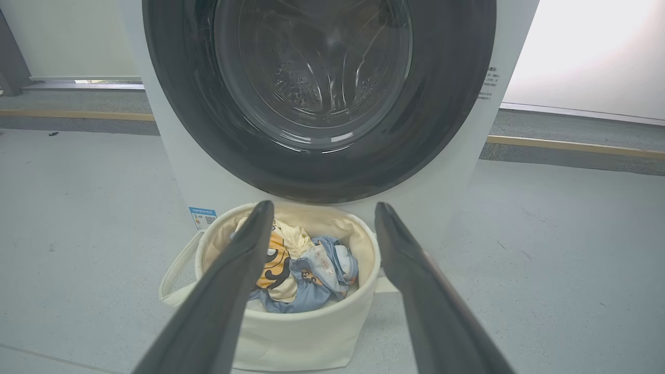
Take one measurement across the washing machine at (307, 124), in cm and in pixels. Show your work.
Actual size ≈ 59.2 cm
Edges: (157, 124), (491, 124)
Size in the image = 491 - 157 = 334 px
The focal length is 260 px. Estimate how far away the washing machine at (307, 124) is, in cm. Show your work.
Distance = focal length * actual size / size in the image = 260 * 59.2 / 334 = 46.1 cm
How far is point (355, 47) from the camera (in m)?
0.395
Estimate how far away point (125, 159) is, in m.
1.098
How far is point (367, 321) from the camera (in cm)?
54.0
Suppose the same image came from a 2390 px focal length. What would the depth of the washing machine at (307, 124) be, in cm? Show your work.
Distance = focal length * actual size / size in the image = 2390 * 59.2 / 334 = 423.6 cm
